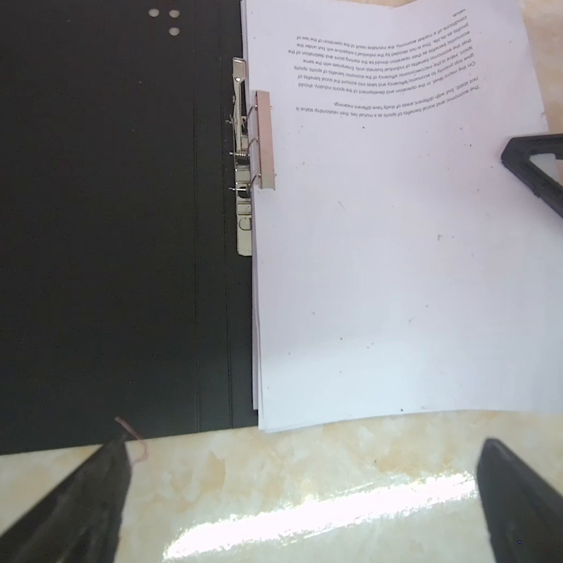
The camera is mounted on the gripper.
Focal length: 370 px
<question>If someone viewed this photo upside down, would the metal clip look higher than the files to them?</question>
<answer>no</answer>
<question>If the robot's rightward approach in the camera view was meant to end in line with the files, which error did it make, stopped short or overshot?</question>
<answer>stopped short</answer>
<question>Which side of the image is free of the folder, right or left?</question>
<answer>right</answer>
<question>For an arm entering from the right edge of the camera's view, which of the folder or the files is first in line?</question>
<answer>the files</answer>
